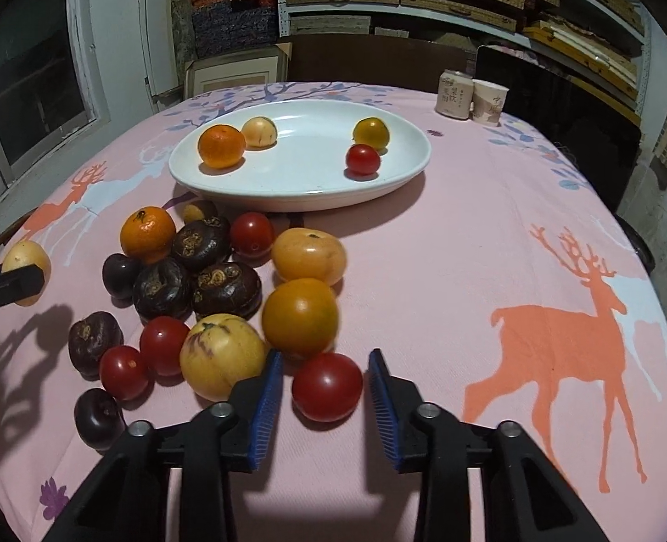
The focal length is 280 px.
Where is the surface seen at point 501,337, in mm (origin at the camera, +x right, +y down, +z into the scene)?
(100, 38, 143)

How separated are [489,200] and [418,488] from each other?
0.248 meters

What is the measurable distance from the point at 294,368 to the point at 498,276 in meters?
0.149

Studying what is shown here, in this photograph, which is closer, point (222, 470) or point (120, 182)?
point (222, 470)

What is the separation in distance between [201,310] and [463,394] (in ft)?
0.466

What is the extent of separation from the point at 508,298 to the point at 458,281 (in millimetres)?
38

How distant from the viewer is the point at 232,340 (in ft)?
0.343

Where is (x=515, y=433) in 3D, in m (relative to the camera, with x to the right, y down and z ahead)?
(0.054, 0.047, 0.060)

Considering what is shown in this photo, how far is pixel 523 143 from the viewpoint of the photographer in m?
0.378

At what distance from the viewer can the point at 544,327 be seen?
145 millimetres

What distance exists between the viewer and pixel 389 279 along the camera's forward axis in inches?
6.78

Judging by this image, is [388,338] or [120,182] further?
[120,182]

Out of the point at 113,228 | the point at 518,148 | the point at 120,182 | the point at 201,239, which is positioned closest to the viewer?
the point at 201,239

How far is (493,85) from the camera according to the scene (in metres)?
0.383

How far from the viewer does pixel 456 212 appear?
0.730 ft

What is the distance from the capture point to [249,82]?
116.6 centimetres

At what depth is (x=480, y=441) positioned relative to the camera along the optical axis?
0.065m

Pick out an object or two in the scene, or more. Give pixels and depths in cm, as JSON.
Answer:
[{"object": "paper cup", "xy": [489, 102], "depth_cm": 39.0}, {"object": "can", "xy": [453, 93], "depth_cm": 39.8}, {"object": "pale fruit", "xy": [258, 131], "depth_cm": 26.8}, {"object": "red tomato", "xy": [361, 159], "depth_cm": 22.5}, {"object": "white oval plate", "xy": [306, 193], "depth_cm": 16.9}, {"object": "yellow tomato", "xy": [371, 132], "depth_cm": 25.9}]
